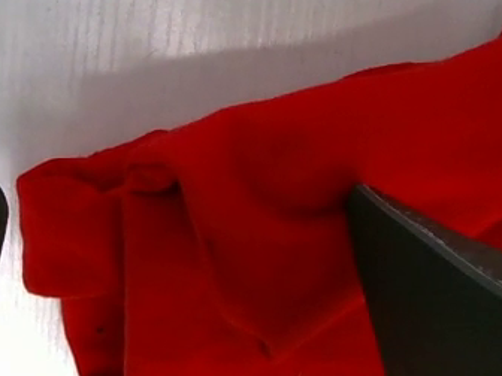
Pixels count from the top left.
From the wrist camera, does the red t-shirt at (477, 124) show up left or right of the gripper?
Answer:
Easy: right.
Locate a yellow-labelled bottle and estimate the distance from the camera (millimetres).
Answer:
I can't see the yellow-labelled bottle here.
